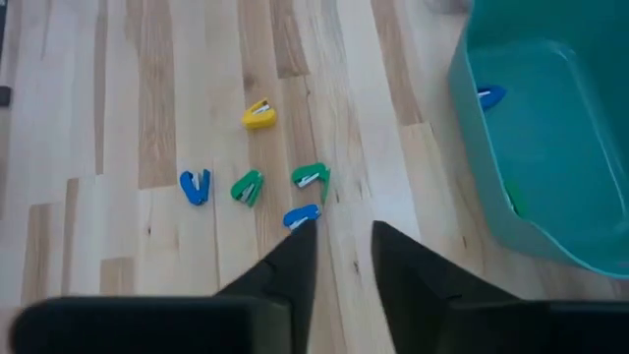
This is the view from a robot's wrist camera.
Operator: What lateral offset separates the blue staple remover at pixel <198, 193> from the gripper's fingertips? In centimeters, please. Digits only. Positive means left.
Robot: +13.9
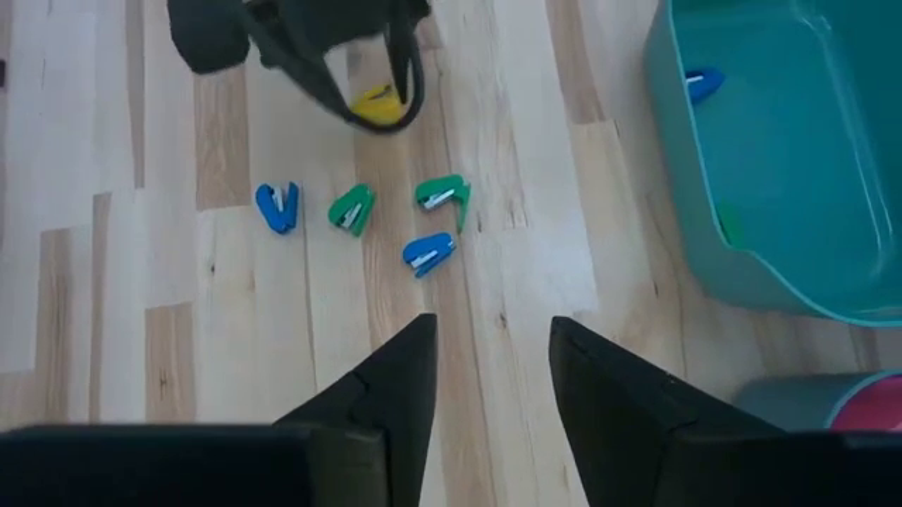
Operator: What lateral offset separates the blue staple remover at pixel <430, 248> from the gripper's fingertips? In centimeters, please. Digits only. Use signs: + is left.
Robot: +2.7
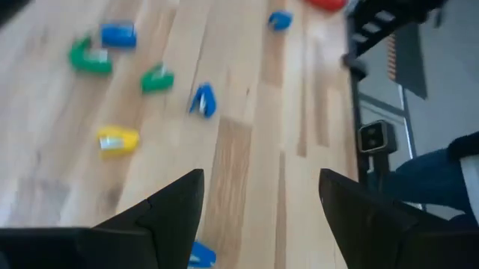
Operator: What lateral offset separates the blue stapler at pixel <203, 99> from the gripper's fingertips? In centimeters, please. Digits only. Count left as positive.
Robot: +5.6
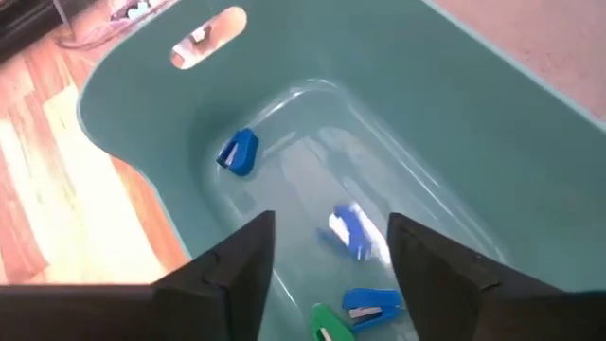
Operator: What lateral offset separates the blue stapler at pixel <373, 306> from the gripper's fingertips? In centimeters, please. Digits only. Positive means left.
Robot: -3.5
